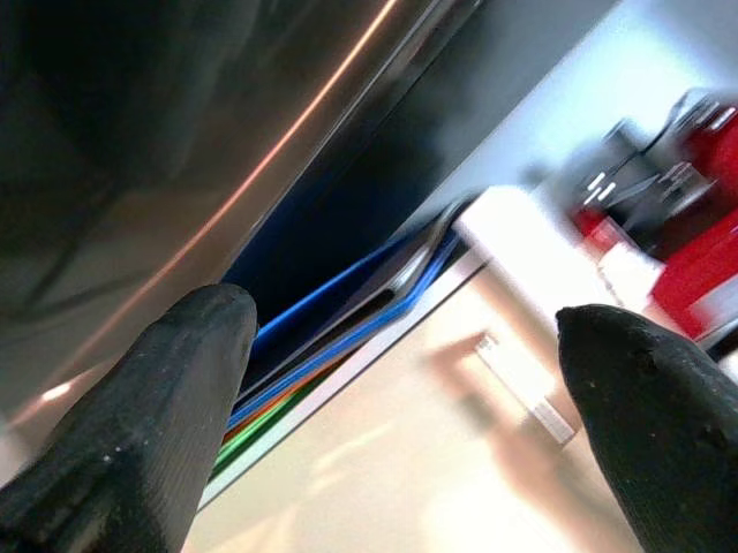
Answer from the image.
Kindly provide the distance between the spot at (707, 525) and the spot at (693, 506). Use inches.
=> 0.1
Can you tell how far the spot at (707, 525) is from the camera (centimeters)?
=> 6.3
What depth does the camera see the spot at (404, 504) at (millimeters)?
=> 478
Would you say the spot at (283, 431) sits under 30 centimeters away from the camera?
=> no
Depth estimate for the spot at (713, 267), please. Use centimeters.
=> 60.9
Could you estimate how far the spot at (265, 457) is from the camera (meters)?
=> 0.542
